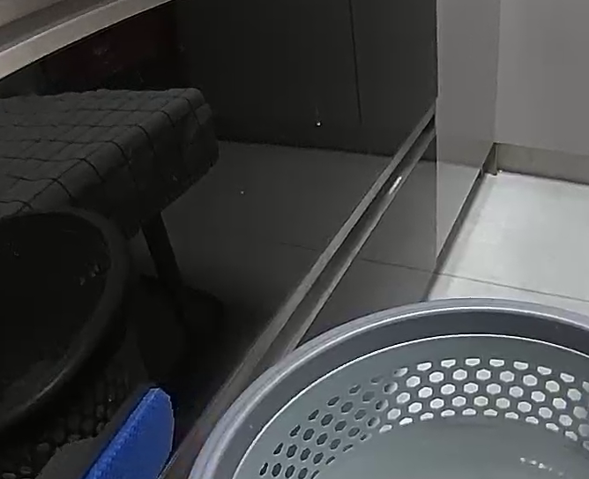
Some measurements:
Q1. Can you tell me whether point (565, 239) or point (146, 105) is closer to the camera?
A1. point (146, 105)

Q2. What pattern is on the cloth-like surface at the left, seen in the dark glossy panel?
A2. Checked

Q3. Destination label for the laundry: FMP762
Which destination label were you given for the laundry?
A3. It is FMP762.

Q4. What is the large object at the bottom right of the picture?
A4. It is a grey plastic basket with holes in its sides.

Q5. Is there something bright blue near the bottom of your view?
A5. Yes, there is something bright blue near the bottom.

